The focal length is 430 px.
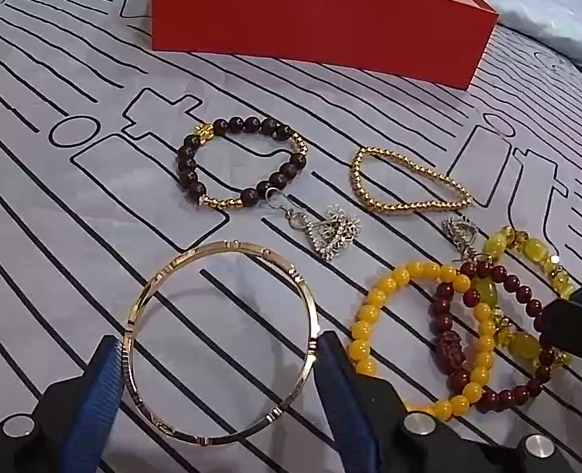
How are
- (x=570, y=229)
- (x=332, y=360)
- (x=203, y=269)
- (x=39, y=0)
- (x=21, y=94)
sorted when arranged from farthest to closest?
(x=39, y=0)
(x=570, y=229)
(x=21, y=94)
(x=203, y=269)
(x=332, y=360)

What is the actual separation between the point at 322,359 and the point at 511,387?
0.317 feet

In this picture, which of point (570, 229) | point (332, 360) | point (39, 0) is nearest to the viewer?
point (332, 360)

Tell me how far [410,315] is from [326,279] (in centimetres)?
3.8

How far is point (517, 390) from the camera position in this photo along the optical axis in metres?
0.149

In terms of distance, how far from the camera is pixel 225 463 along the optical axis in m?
0.118

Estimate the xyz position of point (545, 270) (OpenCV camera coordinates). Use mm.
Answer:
(135, 18, 197)

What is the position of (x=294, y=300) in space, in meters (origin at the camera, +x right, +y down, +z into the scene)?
(0.001, 0.024, 0.159)

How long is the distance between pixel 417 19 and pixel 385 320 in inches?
7.49

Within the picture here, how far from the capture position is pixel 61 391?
0.273 ft

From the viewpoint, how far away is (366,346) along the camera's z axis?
150mm

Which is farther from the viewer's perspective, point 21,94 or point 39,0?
point 39,0

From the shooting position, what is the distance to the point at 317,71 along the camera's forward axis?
25.9 centimetres

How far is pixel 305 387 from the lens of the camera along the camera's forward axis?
5.51 inches

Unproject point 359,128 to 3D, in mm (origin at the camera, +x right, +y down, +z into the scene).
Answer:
(38, -58, 228)

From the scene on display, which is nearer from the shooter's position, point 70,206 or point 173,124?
point 70,206

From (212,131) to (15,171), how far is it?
0.316 feet

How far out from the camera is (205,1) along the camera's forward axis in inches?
8.71

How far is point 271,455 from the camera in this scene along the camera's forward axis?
0.405ft

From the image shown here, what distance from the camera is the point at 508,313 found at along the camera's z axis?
17.6 cm

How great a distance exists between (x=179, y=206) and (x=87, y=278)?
1.93 inches

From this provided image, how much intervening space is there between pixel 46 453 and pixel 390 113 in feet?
0.779
